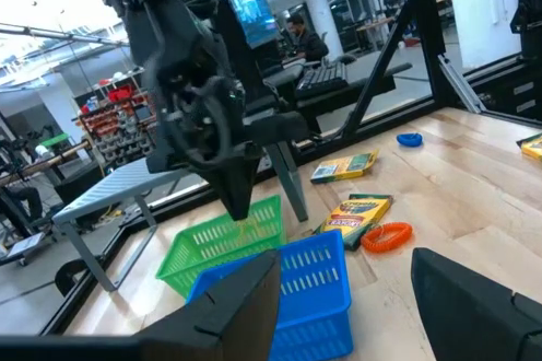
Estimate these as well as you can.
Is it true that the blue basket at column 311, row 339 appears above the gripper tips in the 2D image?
No.

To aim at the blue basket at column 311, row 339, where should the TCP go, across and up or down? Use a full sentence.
For the TCP to aim directly at the blue basket at column 311, row 339, the required in-plane correction is 1.4 cm left and 13.4 cm down.

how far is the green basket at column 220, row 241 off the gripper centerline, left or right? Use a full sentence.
To line the gripper up with the green basket at column 220, row 241, it needs to move 14.4 cm left.

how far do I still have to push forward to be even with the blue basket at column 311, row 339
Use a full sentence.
The forward offset of the blue basket at column 311, row 339 from the gripper's fingertips along the tool axis is 11.7 cm.

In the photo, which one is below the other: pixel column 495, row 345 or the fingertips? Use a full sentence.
In the photo, pixel column 495, row 345 is below the fingertips.

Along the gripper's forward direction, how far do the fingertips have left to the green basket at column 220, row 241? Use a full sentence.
Moving straight along its axis, the tool tip reaches the level of the green basket at column 220, row 241 after 34.2 cm.

